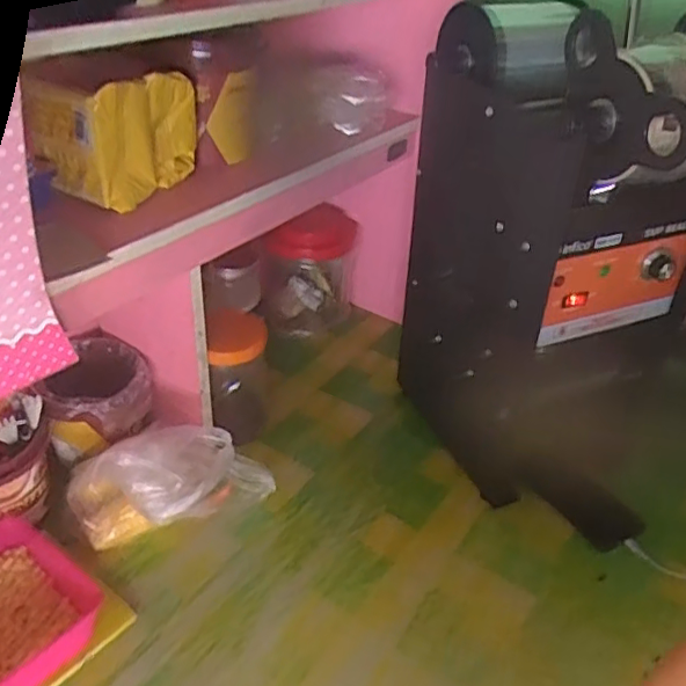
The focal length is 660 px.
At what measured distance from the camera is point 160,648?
2.068 ft

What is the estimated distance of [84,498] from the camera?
703 mm

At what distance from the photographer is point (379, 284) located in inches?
43.69

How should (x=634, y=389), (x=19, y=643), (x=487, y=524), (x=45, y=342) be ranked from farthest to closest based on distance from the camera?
(x=634, y=389) → (x=487, y=524) → (x=19, y=643) → (x=45, y=342)

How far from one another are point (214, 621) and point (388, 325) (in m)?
0.594

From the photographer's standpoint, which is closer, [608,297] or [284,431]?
[608,297]

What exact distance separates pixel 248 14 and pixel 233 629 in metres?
0.613

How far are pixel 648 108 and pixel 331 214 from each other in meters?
0.543

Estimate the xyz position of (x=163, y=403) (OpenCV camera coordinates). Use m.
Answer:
(-0.230, 0.078, 0.850)

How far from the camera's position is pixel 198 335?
74.1 centimetres

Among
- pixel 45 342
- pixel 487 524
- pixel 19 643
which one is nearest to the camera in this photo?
pixel 45 342

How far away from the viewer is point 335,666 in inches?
24.57

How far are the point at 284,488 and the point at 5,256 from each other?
0.423 m

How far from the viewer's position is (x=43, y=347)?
51.5 cm

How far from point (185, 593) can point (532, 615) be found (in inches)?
13.92

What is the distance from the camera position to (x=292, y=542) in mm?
736

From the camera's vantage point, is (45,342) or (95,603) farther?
(95,603)

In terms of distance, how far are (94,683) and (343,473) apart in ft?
1.132

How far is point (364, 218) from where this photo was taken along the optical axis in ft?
3.312

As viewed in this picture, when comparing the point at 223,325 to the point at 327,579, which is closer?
the point at 327,579

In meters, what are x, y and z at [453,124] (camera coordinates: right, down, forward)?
(0.130, -0.258, 0.780)

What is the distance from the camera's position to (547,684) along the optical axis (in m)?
0.617

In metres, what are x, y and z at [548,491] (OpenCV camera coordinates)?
(0.257, 0.186, 0.828)
